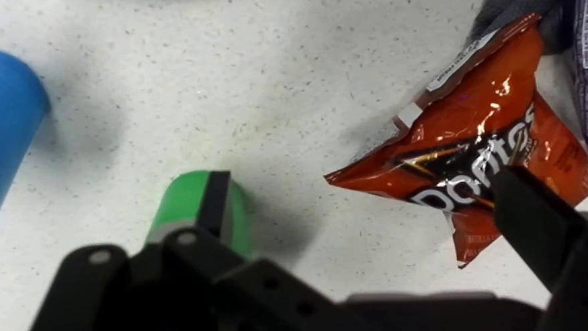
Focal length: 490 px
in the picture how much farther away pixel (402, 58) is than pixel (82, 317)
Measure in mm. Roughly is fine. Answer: 198 mm
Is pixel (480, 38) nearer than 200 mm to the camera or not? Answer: no
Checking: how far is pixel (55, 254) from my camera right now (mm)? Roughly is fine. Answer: 375 mm
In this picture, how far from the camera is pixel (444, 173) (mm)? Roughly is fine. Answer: 253 mm
